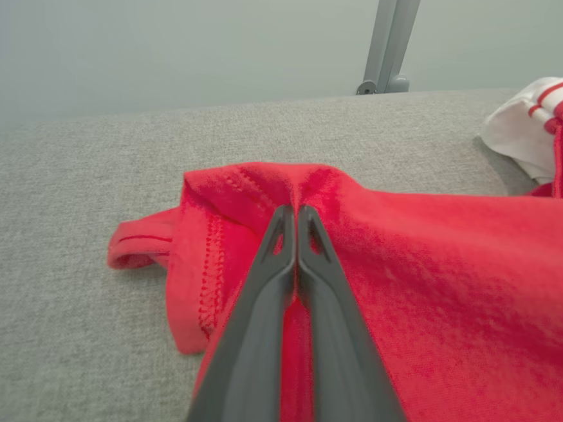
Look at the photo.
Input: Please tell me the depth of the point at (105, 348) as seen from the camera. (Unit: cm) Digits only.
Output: 11.2
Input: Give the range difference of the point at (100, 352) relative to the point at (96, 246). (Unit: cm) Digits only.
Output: -3.1
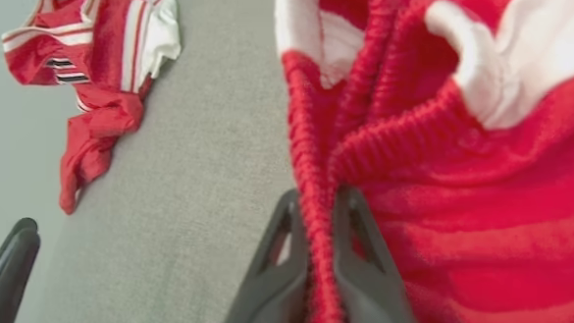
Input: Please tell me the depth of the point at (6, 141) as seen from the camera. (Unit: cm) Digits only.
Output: 87.2
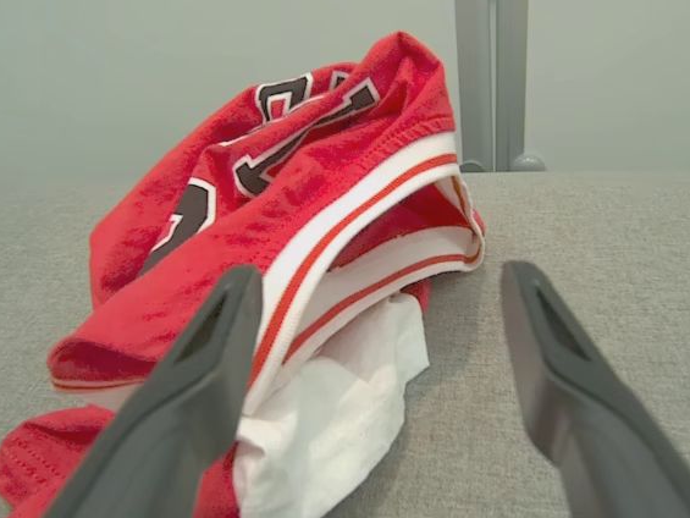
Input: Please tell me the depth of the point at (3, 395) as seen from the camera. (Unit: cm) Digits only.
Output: 27.9
